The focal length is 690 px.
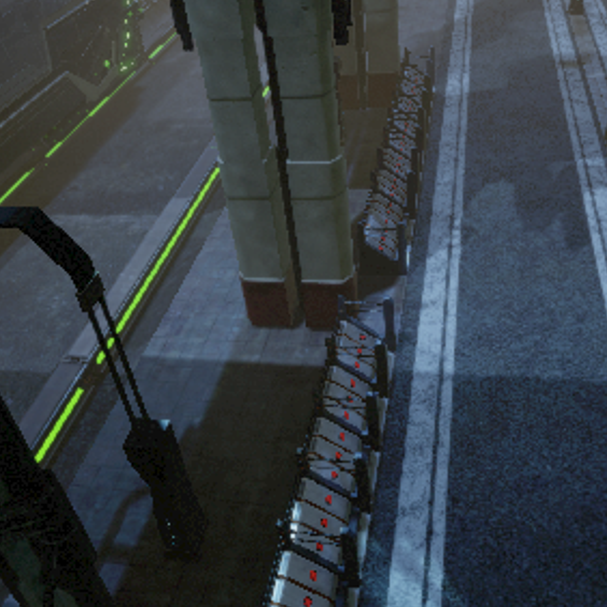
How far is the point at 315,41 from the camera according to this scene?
10286mm

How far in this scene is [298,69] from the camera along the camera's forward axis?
34.8 ft

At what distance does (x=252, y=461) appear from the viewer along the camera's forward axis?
11277mm

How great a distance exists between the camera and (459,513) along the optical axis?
396 inches

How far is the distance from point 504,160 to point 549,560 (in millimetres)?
11882

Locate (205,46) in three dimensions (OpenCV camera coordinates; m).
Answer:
(-1.50, -3.92, 10.66)

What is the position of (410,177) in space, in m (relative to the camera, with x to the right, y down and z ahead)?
(2.45, -2.87, 15.95)

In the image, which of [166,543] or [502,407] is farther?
[502,407]

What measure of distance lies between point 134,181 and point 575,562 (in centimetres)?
1769

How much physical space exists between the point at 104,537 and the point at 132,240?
1070 centimetres

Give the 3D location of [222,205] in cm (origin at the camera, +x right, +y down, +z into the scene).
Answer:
(-232, -278, 1989)

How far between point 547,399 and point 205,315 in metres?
7.00

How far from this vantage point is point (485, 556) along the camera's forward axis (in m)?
9.47

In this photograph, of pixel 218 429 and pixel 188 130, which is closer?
pixel 218 429

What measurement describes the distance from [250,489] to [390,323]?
3922mm

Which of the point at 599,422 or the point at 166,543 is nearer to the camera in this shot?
the point at 166,543

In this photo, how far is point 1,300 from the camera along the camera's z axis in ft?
58.6

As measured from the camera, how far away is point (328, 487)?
9.99 metres

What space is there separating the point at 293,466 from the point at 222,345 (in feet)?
11.4

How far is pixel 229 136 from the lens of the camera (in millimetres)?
11531

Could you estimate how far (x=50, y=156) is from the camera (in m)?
24.3

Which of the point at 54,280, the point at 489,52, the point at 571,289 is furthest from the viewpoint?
the point at 489,52

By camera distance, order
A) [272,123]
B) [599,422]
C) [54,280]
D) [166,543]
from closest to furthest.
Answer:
1. [166,543]
2. [599,422]
3. [54,280]
4. [272,123]
